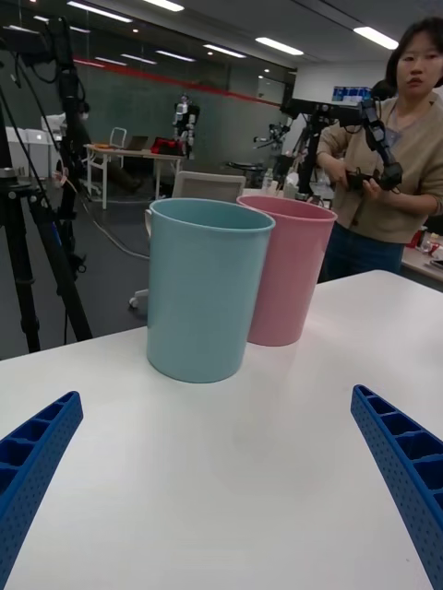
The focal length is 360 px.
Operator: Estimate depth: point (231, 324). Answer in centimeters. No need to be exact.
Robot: 44 centimeters
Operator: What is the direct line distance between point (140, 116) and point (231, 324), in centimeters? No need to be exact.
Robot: 540 centimeters
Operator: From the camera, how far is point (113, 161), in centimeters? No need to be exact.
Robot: 439 centimeters
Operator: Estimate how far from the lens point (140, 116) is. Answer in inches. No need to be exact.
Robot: 199 inches
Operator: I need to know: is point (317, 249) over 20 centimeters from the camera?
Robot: Yep
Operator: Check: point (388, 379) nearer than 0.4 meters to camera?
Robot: Nope
